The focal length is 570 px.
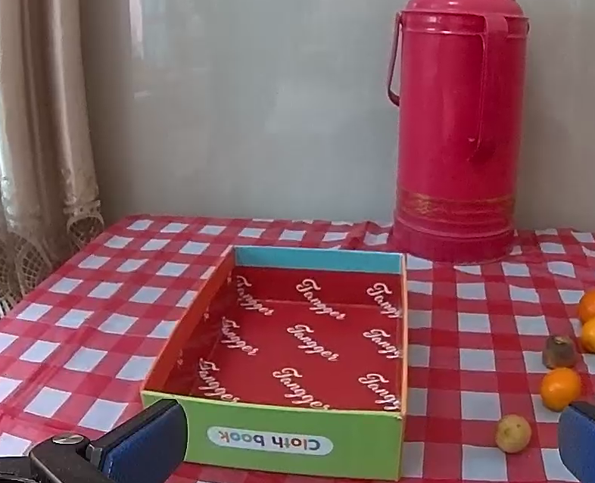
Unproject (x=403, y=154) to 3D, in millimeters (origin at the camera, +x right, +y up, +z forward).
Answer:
(120, 101, 639)

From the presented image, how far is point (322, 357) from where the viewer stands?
462 mm

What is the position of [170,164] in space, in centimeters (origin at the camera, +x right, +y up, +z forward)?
(-19.1, 11.5, 82.9)

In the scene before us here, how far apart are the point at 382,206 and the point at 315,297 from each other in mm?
273

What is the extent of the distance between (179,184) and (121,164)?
102 mm

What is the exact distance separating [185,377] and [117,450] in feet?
1.059

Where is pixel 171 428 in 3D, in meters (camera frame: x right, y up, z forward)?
(-0.030, -0.043, 0.125)

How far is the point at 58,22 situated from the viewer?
705 mm

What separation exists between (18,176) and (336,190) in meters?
0.452

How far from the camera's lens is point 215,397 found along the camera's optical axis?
41.6cm

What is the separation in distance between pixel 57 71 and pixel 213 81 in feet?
0.748

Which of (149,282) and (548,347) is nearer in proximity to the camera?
(548,347)

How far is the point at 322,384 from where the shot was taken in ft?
1.408

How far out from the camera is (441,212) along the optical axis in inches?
24.21

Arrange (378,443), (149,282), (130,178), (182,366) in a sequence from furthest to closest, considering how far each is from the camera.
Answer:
(130,178)
(149,282)
(182,366)
(378,443)

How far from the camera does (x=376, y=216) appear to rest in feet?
2.571

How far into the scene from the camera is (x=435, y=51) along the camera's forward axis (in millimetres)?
556

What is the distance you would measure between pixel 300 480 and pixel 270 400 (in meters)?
0.083

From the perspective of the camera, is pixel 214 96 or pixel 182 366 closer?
pixel 182 366

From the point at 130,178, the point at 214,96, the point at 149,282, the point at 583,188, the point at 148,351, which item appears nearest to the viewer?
the point at 148,351

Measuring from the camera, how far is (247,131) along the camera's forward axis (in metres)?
0.785

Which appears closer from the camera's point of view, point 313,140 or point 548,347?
point 548,347

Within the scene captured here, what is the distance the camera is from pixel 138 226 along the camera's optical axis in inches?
30.37
